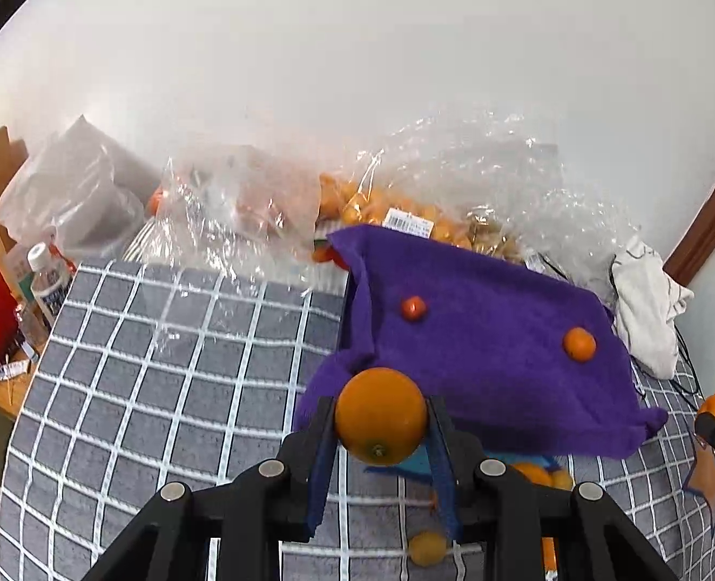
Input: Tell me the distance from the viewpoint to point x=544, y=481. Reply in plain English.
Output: Roughly 0.192m from the viewpoint.
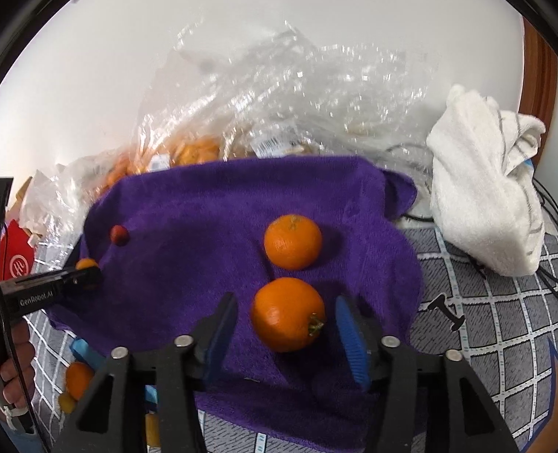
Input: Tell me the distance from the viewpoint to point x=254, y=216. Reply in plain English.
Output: Roughly 0.208m from the viewpoint.
